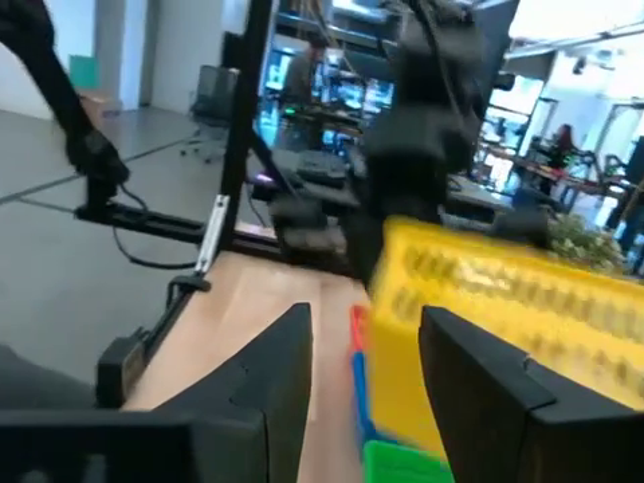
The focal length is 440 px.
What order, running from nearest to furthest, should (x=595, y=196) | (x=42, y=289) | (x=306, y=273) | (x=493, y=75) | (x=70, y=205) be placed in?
(x=306, y=273), (x=493, y=75), (x=42, y=289), (x=70, y=205), (x=595, y=196)

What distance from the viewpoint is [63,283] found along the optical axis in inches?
84.05

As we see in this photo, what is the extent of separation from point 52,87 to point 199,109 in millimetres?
5743

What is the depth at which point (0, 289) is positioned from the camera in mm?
1977

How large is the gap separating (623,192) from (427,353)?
5.001 m

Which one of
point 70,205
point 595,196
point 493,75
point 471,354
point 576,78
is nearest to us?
point 471,354

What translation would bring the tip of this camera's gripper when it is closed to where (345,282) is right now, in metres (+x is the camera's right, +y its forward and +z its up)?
(0.032, 0.722, -0.058)

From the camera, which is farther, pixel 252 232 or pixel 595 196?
pixel 595 196

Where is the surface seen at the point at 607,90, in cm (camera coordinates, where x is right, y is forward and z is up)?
(332.8, 499.2, 176.1)

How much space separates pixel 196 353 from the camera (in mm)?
535

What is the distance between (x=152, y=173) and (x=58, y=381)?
374.2 centimetres

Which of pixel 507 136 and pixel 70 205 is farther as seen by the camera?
pixel 507 136

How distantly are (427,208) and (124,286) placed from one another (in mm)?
2233

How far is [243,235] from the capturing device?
885 millimetres

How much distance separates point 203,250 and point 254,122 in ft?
0.784

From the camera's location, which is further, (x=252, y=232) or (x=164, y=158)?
(x=164, y=158)

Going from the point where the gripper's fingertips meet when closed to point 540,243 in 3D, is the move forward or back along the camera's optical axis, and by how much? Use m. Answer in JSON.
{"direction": "forward", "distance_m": 0.167}

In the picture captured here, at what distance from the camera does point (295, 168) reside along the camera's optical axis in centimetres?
127.9

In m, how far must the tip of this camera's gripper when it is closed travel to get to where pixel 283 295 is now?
0.624

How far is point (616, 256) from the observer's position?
688mm

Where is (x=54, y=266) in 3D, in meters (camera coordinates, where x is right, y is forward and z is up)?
(-1.380, 2.262, -0.128)

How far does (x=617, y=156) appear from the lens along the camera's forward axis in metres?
4.776

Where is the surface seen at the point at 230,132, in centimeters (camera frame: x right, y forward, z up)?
(-16.0, 76.7, 19.1)

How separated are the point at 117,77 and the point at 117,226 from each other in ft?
18.821

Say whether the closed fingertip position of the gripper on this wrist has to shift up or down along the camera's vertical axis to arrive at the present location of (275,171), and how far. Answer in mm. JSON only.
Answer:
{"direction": "up", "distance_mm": 148}

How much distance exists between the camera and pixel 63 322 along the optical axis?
186.1cm

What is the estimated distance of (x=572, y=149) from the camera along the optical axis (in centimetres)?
481.4
